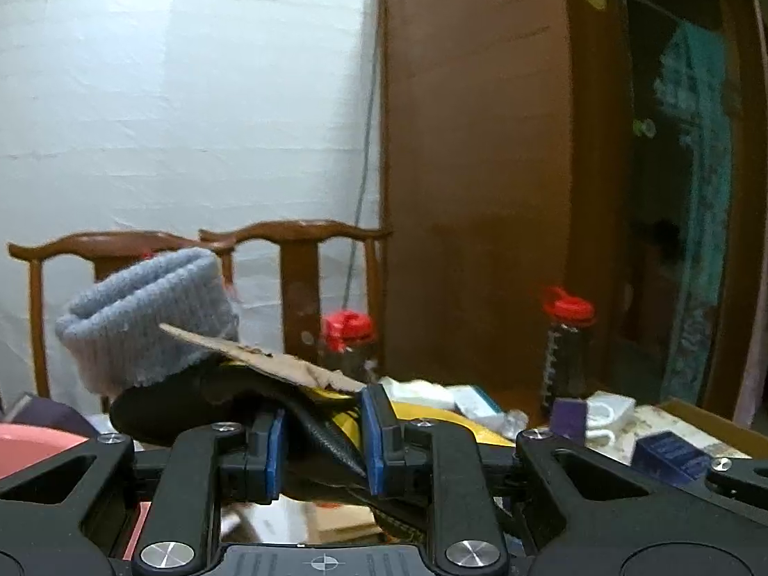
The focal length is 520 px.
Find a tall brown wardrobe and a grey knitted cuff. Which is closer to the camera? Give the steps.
Tall brown wardrobe: pixel (543, 142), depth ≈ 86.3 cm
Grey knitted cuff: pixel (151, 319), depth ≈ 16.1 cm
Depths: 16.1 < 86.3
Closer: grey knitted cuff
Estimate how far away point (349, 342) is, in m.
0.579
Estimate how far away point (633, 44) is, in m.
0.812
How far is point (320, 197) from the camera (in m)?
1.521
